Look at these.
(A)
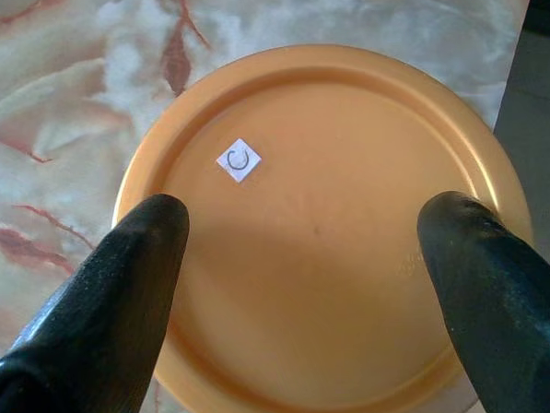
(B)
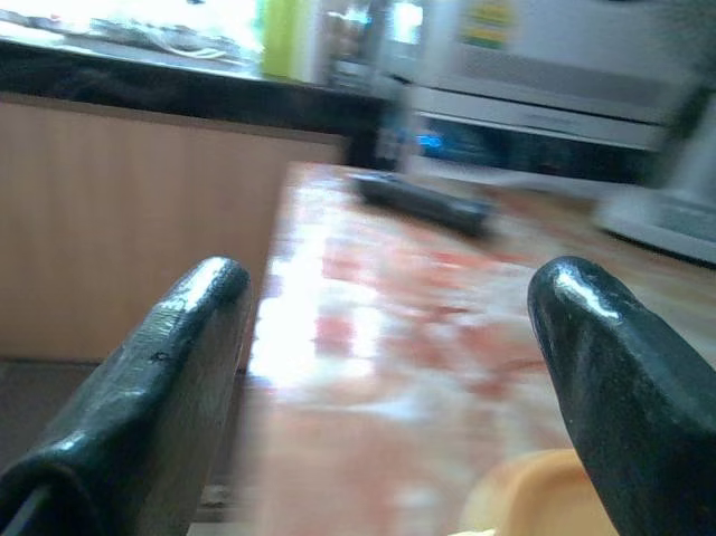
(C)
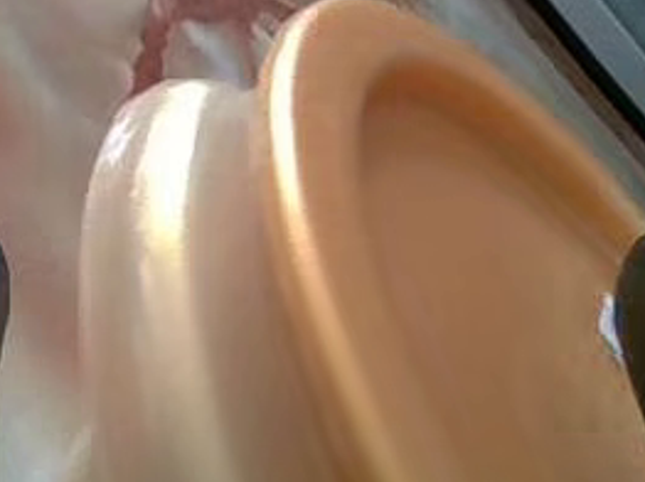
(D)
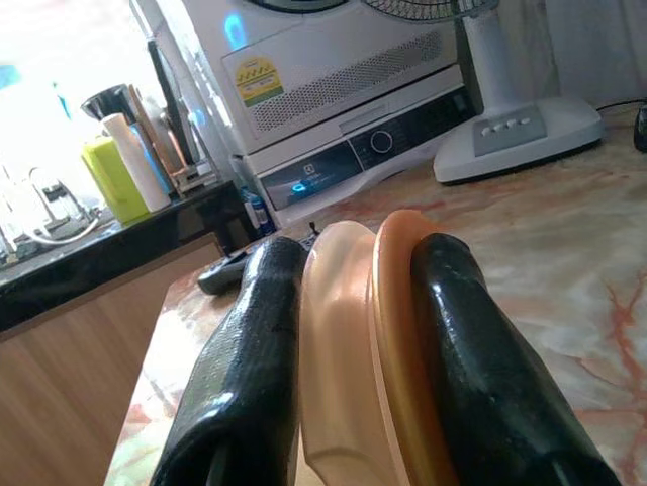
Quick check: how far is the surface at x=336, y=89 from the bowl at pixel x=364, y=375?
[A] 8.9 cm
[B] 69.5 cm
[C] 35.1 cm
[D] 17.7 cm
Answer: B
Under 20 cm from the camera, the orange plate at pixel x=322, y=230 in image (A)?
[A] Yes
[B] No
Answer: A
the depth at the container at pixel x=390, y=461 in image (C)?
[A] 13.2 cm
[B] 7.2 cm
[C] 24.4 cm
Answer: B
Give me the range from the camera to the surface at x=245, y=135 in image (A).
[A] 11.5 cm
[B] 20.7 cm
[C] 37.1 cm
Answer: A
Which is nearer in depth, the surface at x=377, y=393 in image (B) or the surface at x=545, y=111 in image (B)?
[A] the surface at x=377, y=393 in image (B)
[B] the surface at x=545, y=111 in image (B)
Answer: A
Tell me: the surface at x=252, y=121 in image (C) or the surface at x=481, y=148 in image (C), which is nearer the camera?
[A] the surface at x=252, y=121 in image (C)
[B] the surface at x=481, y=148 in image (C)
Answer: A
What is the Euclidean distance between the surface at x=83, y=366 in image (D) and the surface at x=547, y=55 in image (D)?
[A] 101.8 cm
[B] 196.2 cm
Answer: A
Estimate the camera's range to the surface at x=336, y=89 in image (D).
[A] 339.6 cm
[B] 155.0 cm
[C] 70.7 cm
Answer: C
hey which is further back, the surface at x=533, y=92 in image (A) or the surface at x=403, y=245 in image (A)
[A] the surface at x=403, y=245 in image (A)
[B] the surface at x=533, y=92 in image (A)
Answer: B
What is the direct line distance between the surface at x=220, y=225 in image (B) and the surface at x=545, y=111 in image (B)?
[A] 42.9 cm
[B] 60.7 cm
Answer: B
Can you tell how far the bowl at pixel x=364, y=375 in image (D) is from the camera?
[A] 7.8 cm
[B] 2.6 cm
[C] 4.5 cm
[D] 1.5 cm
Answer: A
